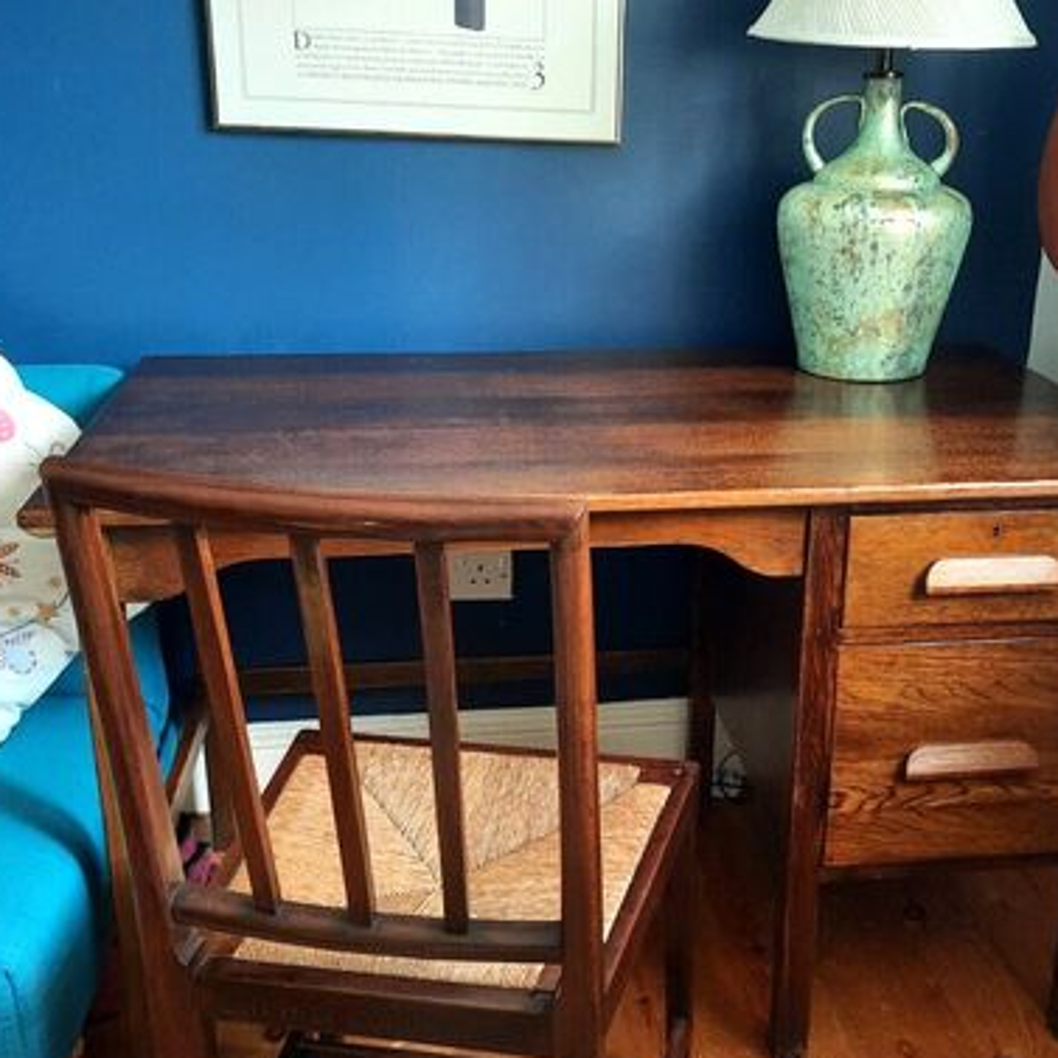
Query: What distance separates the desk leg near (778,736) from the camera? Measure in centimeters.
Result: 210.9 cm
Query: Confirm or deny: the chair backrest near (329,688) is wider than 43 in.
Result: No
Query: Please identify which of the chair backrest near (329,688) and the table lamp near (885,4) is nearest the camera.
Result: The chair backrest
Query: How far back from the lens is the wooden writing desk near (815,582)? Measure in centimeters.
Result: 193.8 cm
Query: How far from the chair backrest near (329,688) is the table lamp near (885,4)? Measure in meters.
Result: 1.000 m
